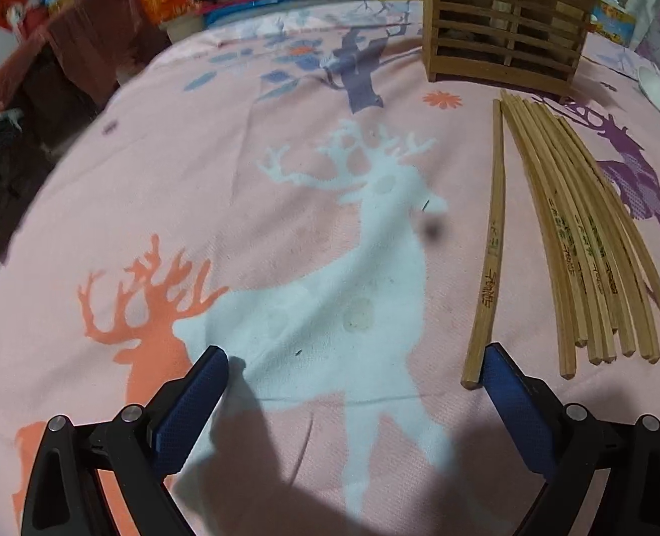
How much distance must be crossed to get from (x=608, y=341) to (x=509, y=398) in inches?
2.85

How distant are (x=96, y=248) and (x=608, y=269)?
0.995 feet

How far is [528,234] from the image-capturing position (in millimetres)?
133

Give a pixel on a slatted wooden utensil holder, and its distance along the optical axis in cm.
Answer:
(505, 15), 15.2 cm

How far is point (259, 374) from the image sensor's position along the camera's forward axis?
114 millimetres

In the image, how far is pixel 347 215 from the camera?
0.15m

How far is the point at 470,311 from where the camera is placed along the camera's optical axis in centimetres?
11.8

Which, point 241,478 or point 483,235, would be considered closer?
point 241,478

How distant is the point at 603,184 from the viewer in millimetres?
143

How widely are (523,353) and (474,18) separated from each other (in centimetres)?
24.2

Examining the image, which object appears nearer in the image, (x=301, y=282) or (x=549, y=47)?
(x=301, y=282)

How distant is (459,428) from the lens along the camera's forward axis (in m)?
0.10

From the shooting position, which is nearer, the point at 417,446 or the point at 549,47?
the point at 417,446

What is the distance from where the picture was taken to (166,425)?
0.222 ft

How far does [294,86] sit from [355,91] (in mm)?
51

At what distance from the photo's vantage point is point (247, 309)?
0.421 ft

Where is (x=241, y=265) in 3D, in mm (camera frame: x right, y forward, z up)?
(-41, 140, 1)

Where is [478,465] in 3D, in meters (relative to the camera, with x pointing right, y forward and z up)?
(0.052, 0.087, -0.074)
